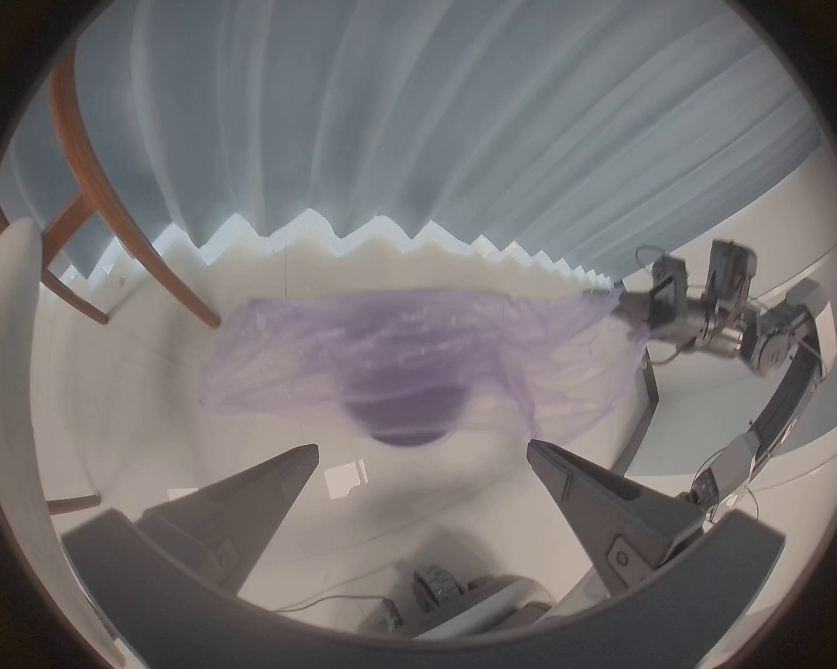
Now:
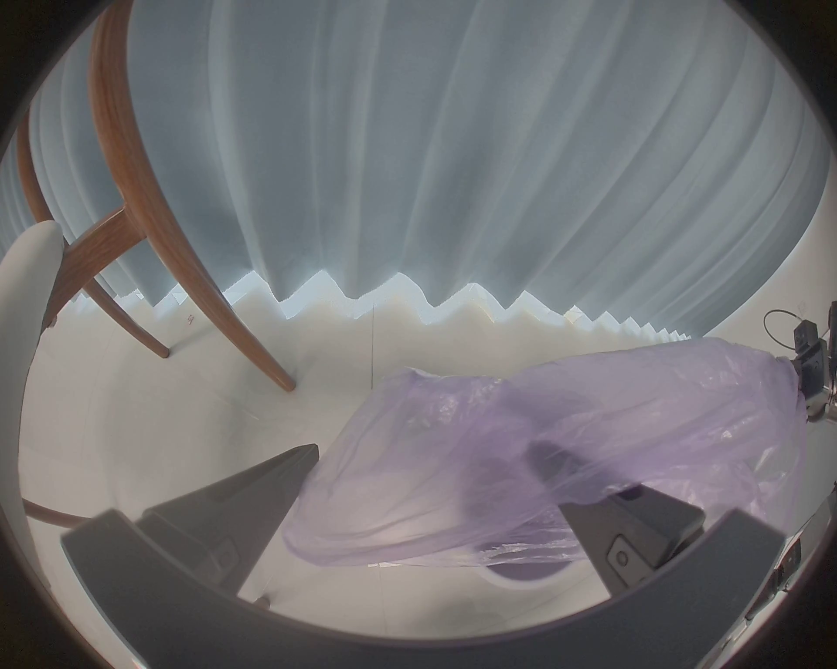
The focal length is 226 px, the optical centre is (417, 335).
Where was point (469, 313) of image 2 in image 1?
[378, 244]
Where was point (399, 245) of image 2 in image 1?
[305, 184]
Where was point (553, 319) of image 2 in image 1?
[461, 249]
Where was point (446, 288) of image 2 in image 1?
[349, 221]
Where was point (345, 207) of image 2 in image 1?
[248, 155]
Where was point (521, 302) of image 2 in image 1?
[427, 232]
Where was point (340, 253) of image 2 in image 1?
[249, 196]
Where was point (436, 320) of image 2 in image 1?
[345, 252]
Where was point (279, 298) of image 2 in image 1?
[197, 245]
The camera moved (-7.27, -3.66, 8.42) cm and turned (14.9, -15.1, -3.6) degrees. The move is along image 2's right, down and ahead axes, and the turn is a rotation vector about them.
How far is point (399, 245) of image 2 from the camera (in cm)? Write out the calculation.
Match in image 1: (305, 184)
Lens distortion: too large to triangulate
Estimated depth ~ 49.2 cm
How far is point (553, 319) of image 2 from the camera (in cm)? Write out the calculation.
Match in image 1: (461, 249)
Lens distortion: too large to triangulate
Estimated depth ~ 69.6 cm
